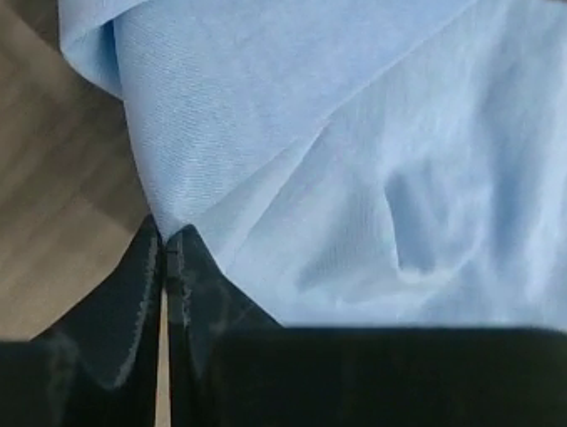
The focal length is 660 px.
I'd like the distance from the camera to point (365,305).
0.21 meters
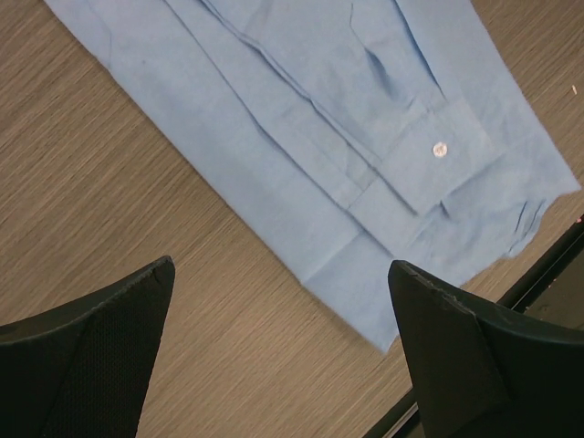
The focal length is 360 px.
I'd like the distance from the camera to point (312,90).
0.27 meters
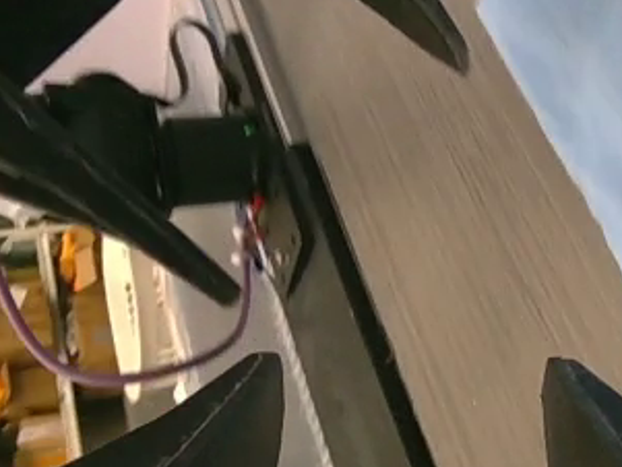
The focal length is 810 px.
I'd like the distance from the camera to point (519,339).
0.30 meters
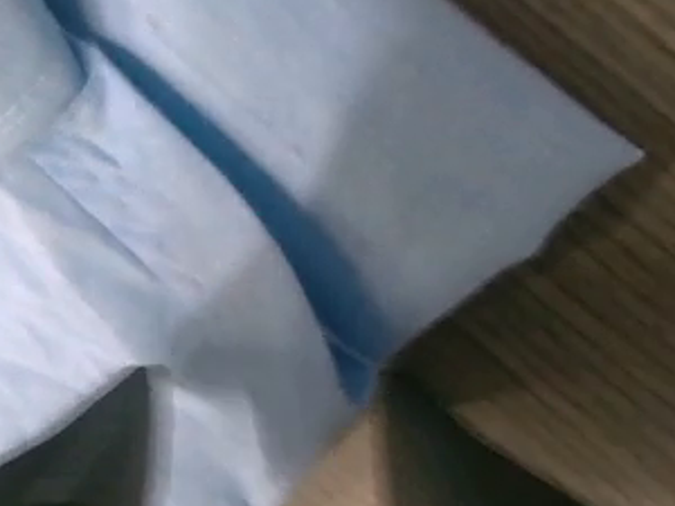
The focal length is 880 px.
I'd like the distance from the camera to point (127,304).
0.15 meters
